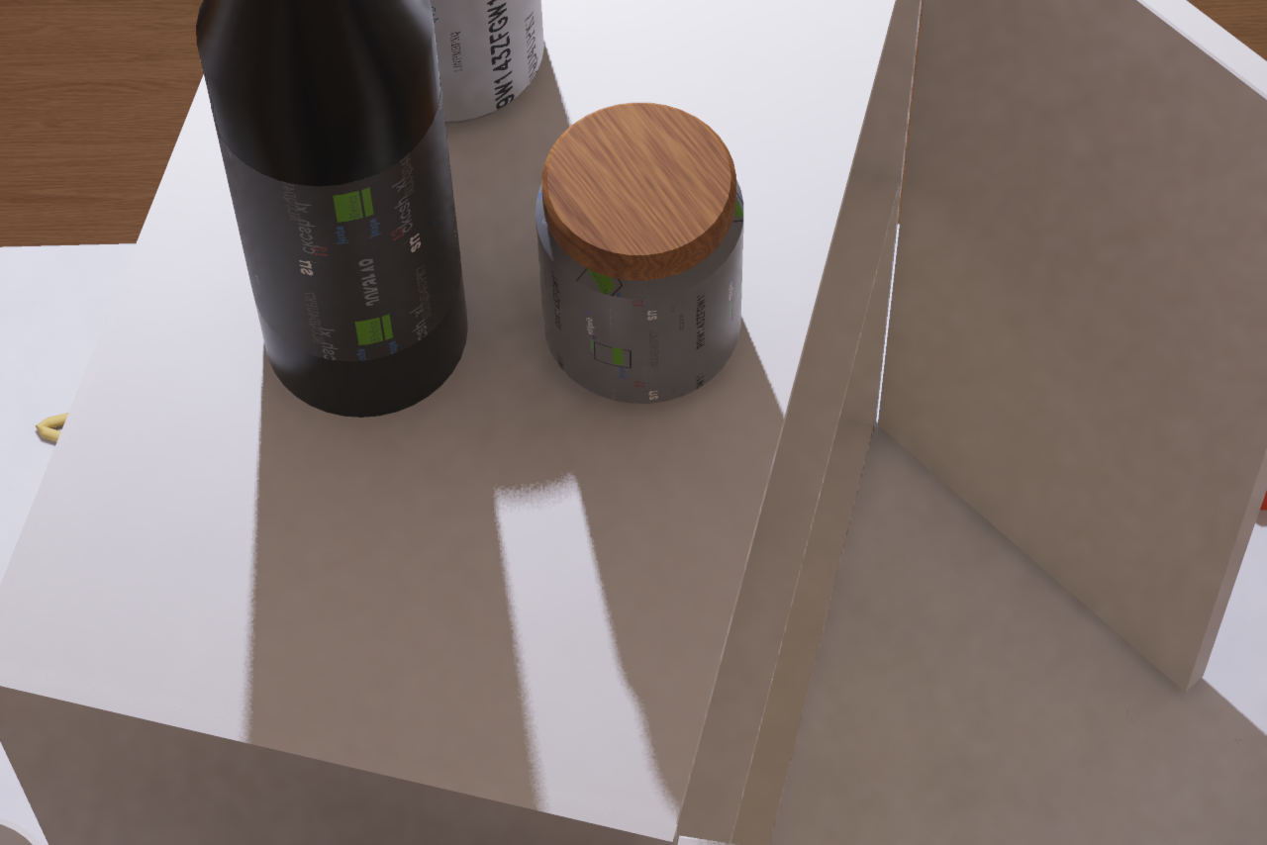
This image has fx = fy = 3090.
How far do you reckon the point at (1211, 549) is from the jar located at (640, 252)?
Approximately 0.51 m.

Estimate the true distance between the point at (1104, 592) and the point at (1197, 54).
Approximately 0.44 m.

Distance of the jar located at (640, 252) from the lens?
Approximately 1.05 m.

